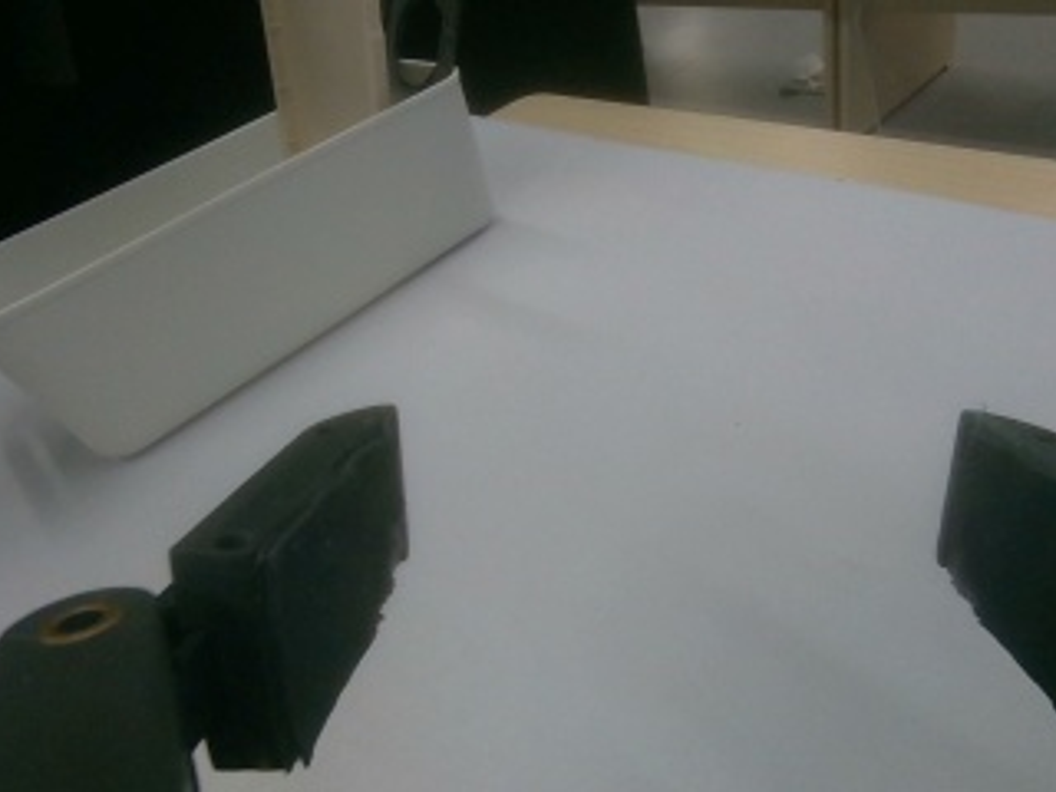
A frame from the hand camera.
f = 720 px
Estimate the actual length of the white rectangular plastic bin.
25.6 cm
Give the depth of the white rectangular plastic bin relative to the camera.
33.5 cm
